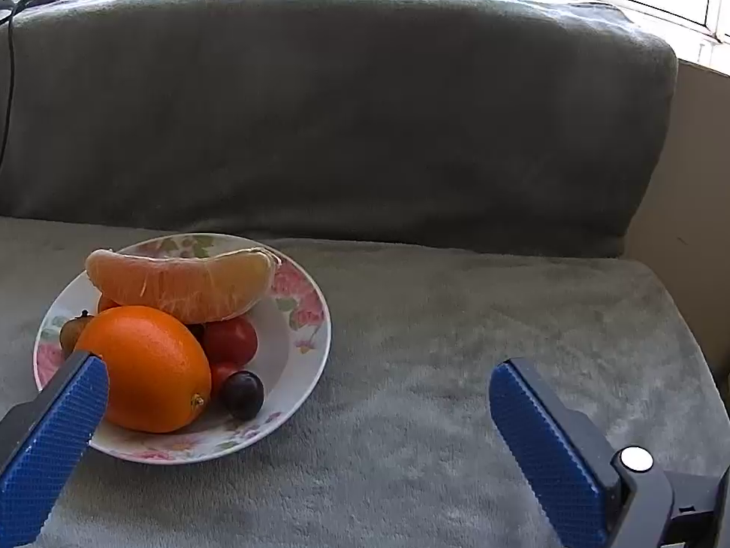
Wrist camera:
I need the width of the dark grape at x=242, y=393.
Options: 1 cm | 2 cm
2 cm
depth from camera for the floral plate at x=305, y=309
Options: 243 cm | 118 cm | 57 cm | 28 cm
28 cm
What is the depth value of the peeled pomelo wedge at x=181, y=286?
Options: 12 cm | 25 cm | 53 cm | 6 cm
25 cm
